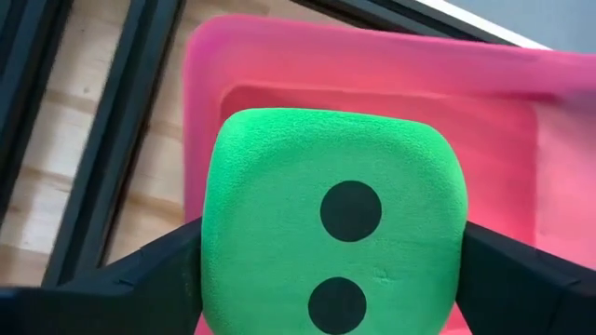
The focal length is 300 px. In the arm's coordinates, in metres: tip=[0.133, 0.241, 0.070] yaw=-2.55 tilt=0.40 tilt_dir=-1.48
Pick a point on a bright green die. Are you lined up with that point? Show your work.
Bright green die: at (335, 242)
Where the gripper would land: (328, 222)
Gap right in the picture: about -0.005 m (as if seen from straight overhead; perspective puts the point's pixel right of the landing spot)
Gap up in the picture: about 0.000 m
Picture right, in the arm's axes = (cos(yaw), sin(yaw)) = (cos(-2.55), sin(-2.55)) = (-0.830, -0.558)
Picture up, in the arm's axes = (-sin(yaw), cos(yaw)) = (0.558, -0.830)
Move = gap right * picture right + gap up * picture up = -0.005 * (-0.830, -0.558) + 0.000 * (0.558, -0.830) = (0.004, 0.003) m
New position = tip + move = (0.133, 0.241) + (0.004, 0.003) = (0.137, 0.244) m
Distance to move = sqrt(0.004^2 + 0.003^2) = 0.005 m
Lined up (within 0.02 m)? 0.005 < 0.02, so yes
